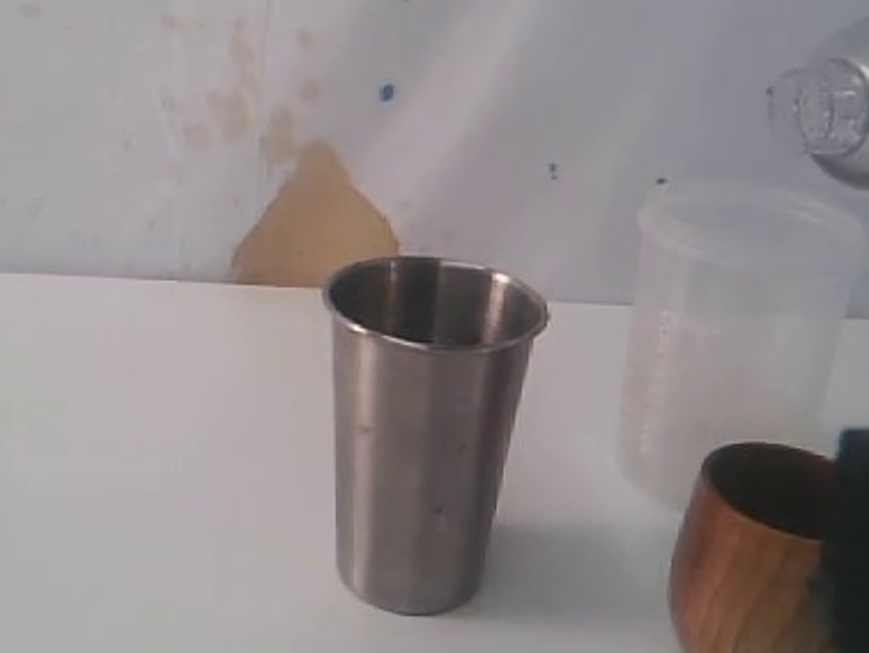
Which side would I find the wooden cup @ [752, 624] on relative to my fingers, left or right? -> right
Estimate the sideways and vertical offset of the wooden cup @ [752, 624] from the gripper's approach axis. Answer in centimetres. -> right 13.4, down 20.7
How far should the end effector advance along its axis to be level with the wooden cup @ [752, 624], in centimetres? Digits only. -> 21.4
